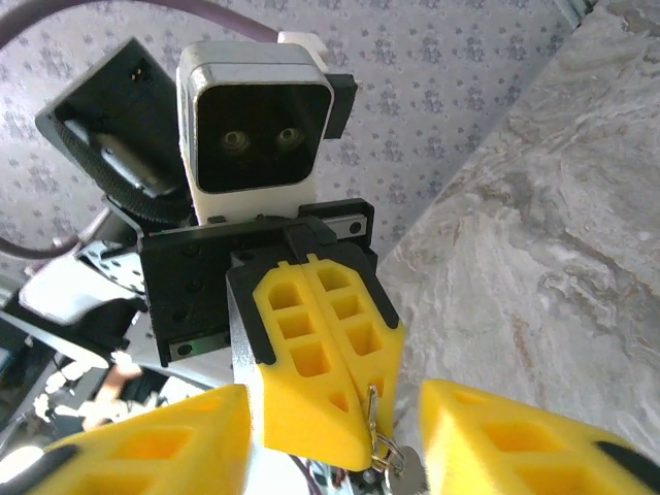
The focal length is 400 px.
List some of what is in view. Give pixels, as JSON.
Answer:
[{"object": "small silver metal ring", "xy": [386, 448]}]

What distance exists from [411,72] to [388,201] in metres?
0.241

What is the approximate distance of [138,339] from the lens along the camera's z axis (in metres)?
0.448

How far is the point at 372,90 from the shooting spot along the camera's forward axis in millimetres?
720

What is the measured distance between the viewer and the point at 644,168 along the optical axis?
1.460ft

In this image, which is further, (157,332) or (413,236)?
(413,236)

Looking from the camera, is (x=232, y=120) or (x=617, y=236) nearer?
(x=232, y=120)

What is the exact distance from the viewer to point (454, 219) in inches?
26.33

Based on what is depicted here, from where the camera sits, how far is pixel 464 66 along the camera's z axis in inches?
29.12

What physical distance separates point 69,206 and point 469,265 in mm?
666

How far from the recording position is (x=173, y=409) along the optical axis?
7.7 cm

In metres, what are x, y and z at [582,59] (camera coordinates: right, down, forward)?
(0.395, -0.297, 0.628)

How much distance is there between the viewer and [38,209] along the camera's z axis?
67.8cm

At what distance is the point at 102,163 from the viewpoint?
0.191m

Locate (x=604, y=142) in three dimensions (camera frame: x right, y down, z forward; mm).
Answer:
(347, -133, 505)

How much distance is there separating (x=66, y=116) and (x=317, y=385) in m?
0.158

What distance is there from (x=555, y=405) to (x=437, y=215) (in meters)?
0.391

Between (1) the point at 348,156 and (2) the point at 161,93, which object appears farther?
(1) the point at 348,156
